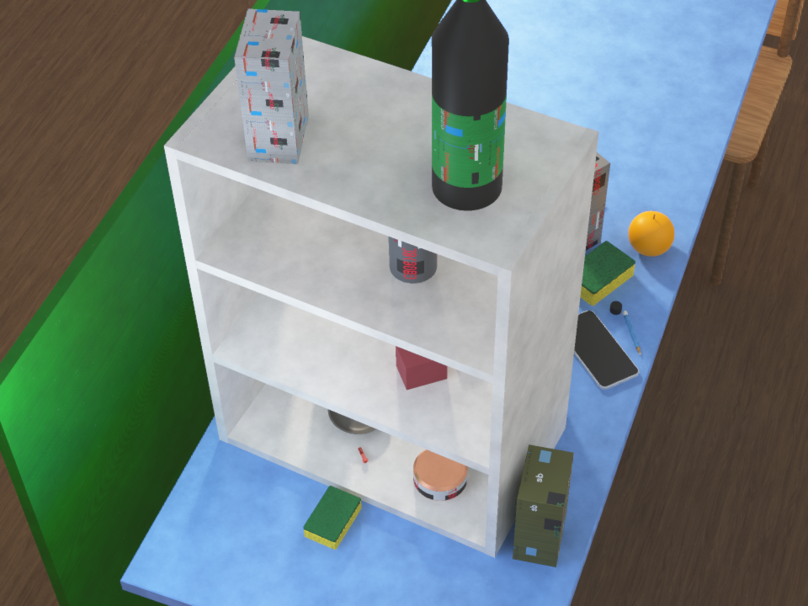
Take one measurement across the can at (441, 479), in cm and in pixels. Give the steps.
Real size ~ 8.3 cm
Endpoints: (413, 468), (463, 488)
Size in pixels = sqrt((463 - 413)**2 + (488 - 468)**2) = 54 px
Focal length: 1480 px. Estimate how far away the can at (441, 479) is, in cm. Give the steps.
Depth = focal length * real size / size in pixels = 1480 * 8.3 / 54 = 227.5 cm
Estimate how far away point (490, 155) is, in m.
1.758
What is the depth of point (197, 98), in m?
2.311
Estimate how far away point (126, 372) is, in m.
2.315
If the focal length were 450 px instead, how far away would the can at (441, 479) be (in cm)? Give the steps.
Depth = focal length * real size / size in pixels = 450 * 8.3 / 54 = 69.2 cm
